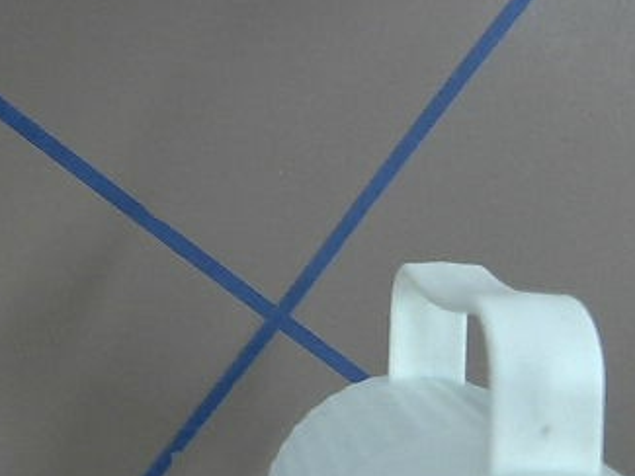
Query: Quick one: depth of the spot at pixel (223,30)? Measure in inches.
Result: 19.5 in.
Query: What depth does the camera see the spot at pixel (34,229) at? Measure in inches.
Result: 19.4 in.
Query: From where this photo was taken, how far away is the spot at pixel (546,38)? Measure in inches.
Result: 21.1 in.
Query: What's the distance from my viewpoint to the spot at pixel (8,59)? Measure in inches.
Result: 18.7 in.
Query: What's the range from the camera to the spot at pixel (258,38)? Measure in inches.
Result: 19.7 in.
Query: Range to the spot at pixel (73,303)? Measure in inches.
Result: 19.9 in.
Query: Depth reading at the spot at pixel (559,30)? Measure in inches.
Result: 21.1 in.
